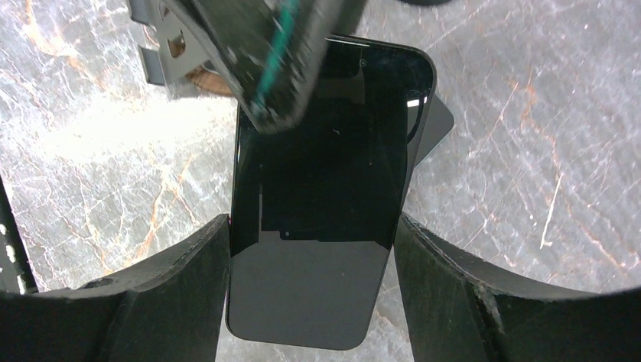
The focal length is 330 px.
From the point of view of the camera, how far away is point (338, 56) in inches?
4.63

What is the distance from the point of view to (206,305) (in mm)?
107

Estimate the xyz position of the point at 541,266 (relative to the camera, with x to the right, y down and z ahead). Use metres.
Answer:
(0.189, 0.074, 0.282)

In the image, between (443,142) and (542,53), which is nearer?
(443,142)

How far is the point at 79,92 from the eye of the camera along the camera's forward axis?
0.733 feet

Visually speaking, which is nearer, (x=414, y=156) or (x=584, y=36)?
(x=414, y=156)

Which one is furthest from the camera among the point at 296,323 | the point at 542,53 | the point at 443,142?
the point at 542,53

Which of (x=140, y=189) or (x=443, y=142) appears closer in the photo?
(x=140, y=189)

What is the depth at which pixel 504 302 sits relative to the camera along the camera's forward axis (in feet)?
0.198

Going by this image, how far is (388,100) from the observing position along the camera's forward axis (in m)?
0.125

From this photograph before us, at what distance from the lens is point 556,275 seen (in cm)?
28.4

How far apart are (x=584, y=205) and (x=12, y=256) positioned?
1.454 ft

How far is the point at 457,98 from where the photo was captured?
0.903 ft

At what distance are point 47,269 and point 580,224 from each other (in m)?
0.417

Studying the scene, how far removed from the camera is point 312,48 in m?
0.073

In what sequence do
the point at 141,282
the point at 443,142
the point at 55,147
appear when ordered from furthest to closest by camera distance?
1. the point at 443,142
2. the point at 55,147
3. the point at 141,282

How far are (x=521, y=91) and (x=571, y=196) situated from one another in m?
0.103

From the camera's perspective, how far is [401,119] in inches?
5.04

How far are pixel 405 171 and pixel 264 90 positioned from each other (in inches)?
2.89

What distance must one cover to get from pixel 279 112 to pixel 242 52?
0.68 inches

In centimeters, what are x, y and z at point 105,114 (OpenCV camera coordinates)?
(-14.8, -4.6, 22.6)

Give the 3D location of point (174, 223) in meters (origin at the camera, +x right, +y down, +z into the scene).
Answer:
(-0.103, 0.030, 0.230)

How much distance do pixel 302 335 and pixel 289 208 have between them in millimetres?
72
